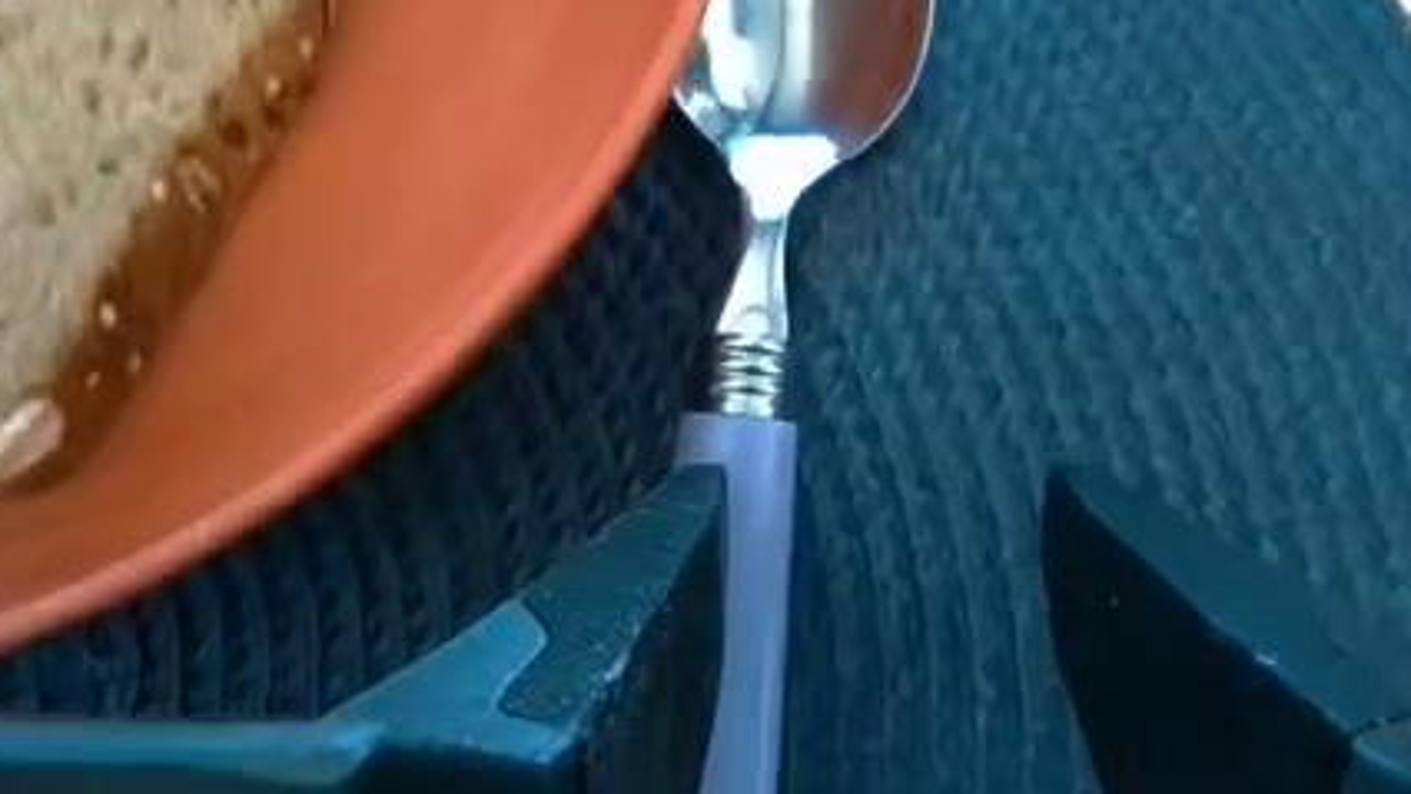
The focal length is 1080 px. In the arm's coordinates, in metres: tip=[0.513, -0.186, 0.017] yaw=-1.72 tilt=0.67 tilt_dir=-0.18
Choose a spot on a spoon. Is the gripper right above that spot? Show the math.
Spoon: at (781, 144)
Spot straight below the gripper: (872, 517)
Gap right in the picture ~ -0.010 m
Gap up in the picture ~ 0.042 m
Picture right, in the arm's axes = (cos(yaw), sin(yaw)) = (cos(-1.72), sin(-1.72)) = (-0.149, -0.989)
Picture up, in the arm's axes = (-sin(yaw), cos(yaw)) = (0.989, -0.149)
Move = gap right * picture right + gap up * picture up = -0.010 * (-0.149, -0.989) + 0.042 * (0.989, -0.149) = (0.043, 0.004) m
Goal = tip + move = (0.513, -0.186) + (0.043, 0.004) = (0.556, -0.182) m
Distance to move = sqrt(0.043**2 + 0.004**2) = 0.043 m
Lined up (within 0.02 m)? 0.043 >= 0.02, so no
